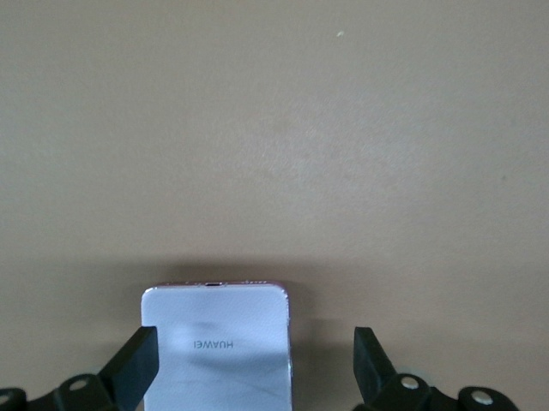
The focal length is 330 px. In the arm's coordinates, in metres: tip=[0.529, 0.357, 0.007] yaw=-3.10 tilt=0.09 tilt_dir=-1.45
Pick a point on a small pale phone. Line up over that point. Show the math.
Small pale phone: pixel (224, 337)
Going straight down, the gripper lands at: (256, 334)
Gap right in the image ≈ -0.016 m
Gap up in the image ≈ 0.000 m
Image right, in the arm's axes = (cos(yaw), sin(yaw)) = (cos(-3.10), sin(-3.10)) = (-0.999, -0.042)
Image up, in the arm's axes = (-sin(yaw), cos(yaw)) = (0.042, -0.999)
Move = gap right * image right + gap up * image up = -0.016 * (-0.999, -0.042) + 0.000 * (0.042, -0.999) = (0.016, 0.001) m
Target = tip + move = (0.529, 0.357) + (0.016, 0.001) = (0.545, 0.358) m
Length of the move = sqrt(0.016^2 + 0.001^2) = 0.016 m
Lined up before the move (within 0.02 m)? 0.016 < 0.02, so yes
